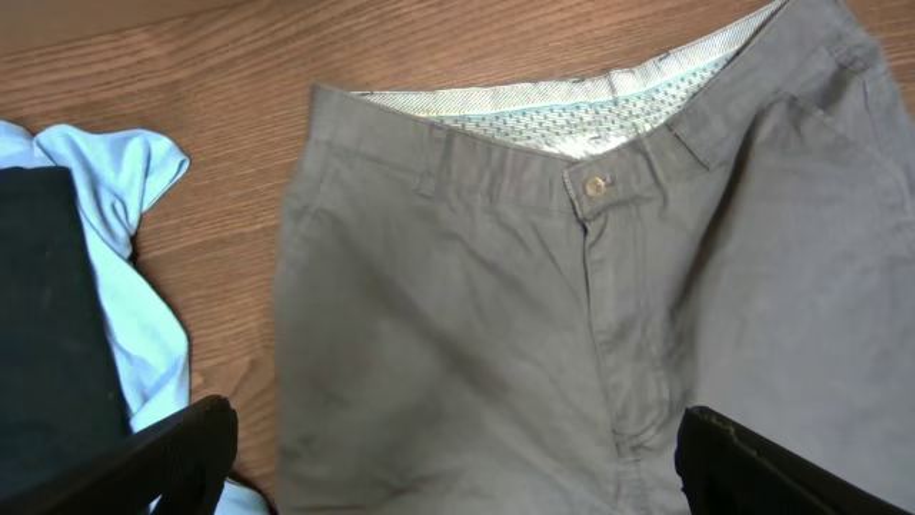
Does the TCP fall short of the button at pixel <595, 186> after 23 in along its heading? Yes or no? no
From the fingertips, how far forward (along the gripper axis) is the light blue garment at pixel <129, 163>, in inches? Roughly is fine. 10
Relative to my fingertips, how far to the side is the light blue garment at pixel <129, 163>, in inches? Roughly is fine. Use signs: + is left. 9
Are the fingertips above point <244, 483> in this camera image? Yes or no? yes
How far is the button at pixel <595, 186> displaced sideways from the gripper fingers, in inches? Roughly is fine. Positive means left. -4
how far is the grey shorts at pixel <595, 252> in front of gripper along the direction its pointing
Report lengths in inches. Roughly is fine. 9
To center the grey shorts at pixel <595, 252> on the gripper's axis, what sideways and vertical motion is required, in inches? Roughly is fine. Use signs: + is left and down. (-4, 3)
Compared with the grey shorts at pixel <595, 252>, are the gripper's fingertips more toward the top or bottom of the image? bottom
